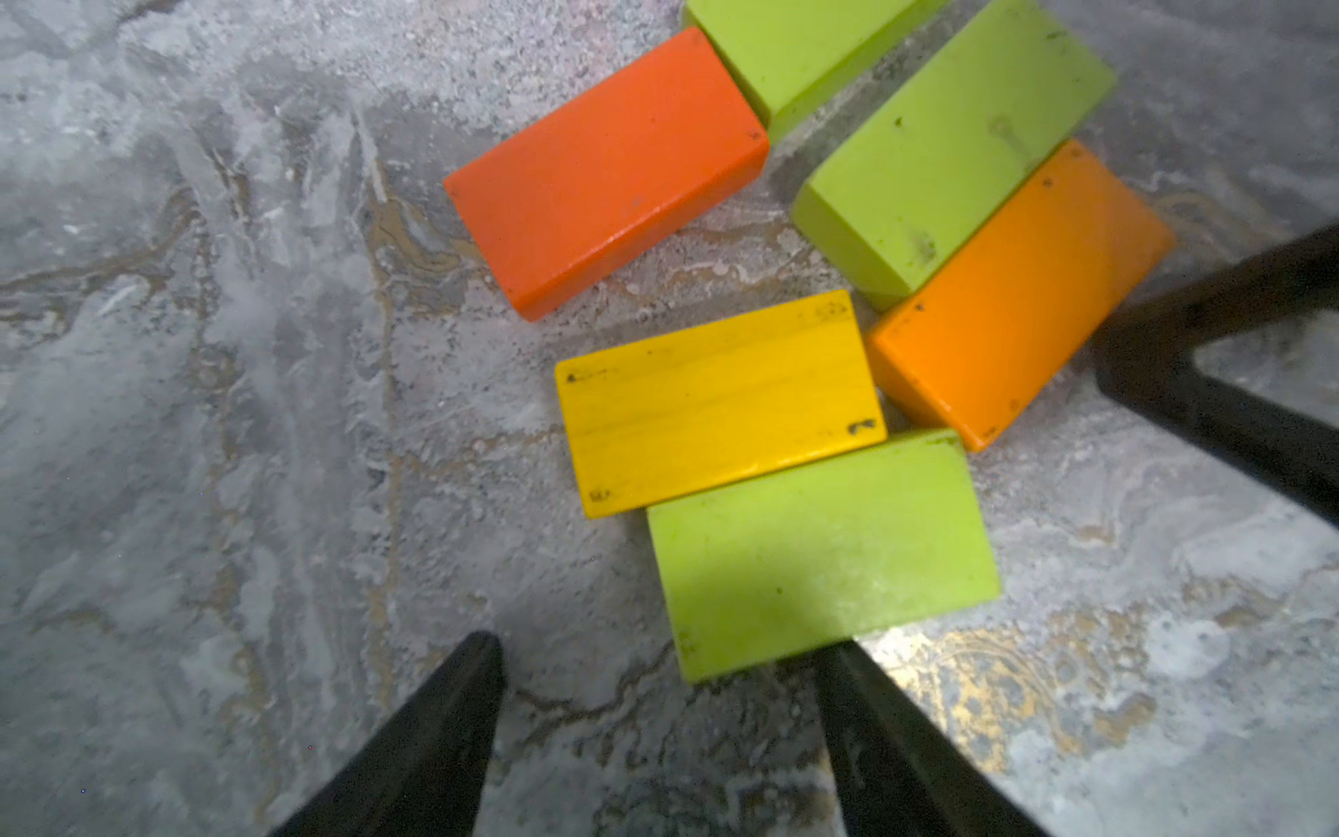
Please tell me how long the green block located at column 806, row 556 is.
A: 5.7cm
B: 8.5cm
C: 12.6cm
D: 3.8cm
A
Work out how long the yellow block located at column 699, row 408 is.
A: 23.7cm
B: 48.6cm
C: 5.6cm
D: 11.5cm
C
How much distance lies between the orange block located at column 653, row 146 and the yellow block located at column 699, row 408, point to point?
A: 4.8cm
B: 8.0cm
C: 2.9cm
A
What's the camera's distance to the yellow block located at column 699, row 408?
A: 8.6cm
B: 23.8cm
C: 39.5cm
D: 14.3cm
A
